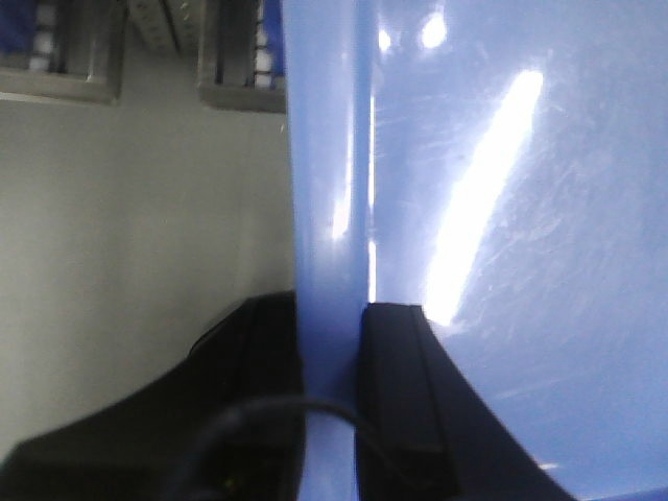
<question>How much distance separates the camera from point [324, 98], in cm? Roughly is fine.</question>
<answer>11 cm</answer>
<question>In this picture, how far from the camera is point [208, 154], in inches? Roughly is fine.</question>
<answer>41 in</answer>
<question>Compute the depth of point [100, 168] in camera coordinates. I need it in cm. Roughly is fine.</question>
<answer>101 cm</answer>
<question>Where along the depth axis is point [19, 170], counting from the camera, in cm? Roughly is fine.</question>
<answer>101 cm</answer>
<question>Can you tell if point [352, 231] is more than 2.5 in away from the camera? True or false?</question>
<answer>true</answer>
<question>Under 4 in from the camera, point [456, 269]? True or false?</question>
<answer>false</answer>
